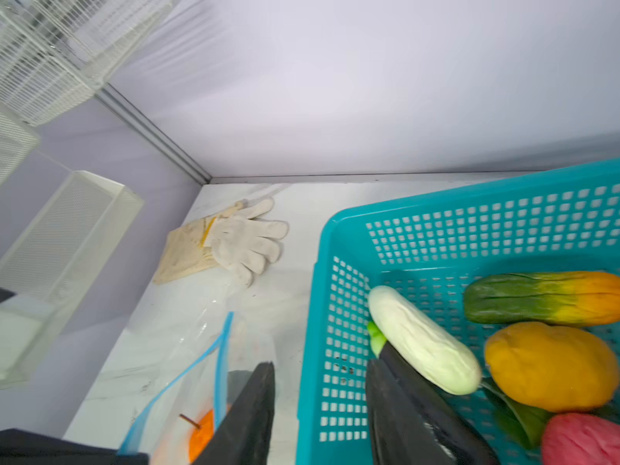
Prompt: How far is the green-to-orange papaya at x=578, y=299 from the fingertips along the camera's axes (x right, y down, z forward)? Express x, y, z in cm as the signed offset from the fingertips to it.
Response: [22.7, 1.0, 13.2]

